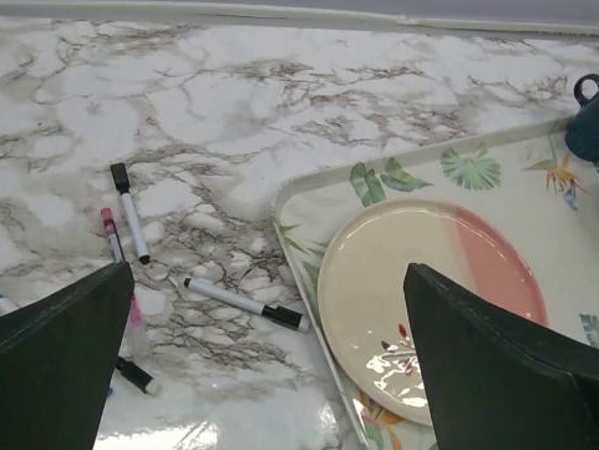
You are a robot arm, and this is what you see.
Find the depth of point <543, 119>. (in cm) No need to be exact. about 60 cm
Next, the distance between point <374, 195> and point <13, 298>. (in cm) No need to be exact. about 34 cm
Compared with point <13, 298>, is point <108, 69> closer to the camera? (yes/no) no
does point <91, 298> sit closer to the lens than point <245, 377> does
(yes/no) yes
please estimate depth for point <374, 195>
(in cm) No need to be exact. about 50 cm
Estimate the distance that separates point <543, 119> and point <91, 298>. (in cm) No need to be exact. about 62 cm
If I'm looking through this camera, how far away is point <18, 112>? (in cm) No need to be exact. about 48 cm
